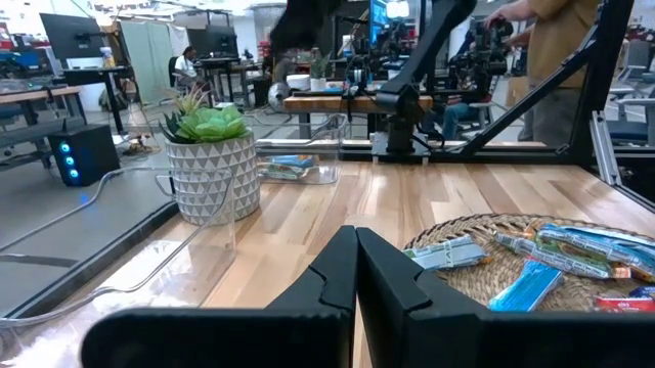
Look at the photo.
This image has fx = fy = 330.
For the spot at pixel <95, 159> versus the spot at pixel <272, 225>, closer to the camera is the spot at pixel <272, 225>.
From the lens, the spot at pixel <183, 235> is about 18.8 inches away.
Looking through the camera, the spot at pixel <333, 217> is about 20.3 inches away.
The depth of the spot at pixel <198, 239> is 18.3 inches.
The distance from the camera to the spot at pixel <390, 149> minus the distance to the spot at pixel <422, 259> comes out to 15.8 inches.
